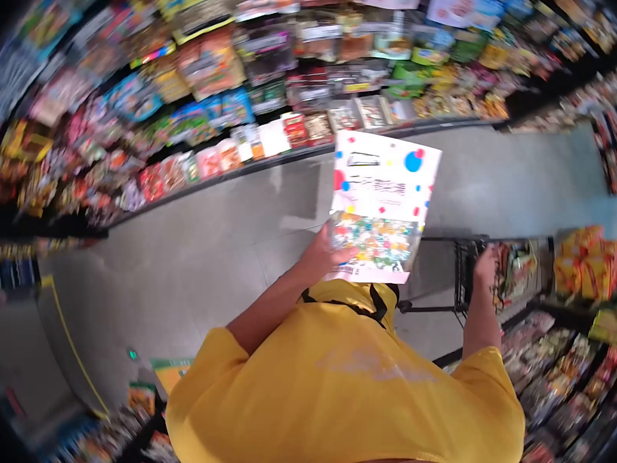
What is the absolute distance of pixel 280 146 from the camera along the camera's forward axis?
122.3cm

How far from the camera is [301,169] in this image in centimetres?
138.2

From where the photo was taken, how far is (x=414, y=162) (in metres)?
0.342

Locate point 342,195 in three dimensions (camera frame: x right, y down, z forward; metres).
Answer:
(0.052, -0.055, 0.363)

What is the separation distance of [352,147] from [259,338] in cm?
34.2

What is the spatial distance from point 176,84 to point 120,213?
1.179 meters

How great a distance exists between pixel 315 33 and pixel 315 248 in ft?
1.764

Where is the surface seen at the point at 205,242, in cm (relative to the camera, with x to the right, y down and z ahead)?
(-66.2, 7.4, 143.0)

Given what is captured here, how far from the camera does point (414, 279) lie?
4.562ft

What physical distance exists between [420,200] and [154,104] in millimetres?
930

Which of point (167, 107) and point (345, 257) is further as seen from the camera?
point (167, 107)

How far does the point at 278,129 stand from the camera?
3.883 ft

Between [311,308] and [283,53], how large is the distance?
749 mm

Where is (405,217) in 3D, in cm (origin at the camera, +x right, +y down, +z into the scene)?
(15.7, -2.2, 36.4)

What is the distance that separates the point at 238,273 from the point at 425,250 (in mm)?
1182

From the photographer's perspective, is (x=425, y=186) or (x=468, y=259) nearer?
(x=425, y=186)

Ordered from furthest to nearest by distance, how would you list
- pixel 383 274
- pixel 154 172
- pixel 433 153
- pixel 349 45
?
pixel 154 172
pixel 349 45
pixel 383 274
pixel 433 153

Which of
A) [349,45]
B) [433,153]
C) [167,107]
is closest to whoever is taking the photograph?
[433,153]

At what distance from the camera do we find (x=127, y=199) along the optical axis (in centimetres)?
121.6

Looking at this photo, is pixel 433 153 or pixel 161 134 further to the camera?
pixel 161 134

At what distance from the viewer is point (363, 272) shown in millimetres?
399

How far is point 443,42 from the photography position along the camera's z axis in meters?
0.585

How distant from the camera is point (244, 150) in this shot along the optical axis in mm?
1232
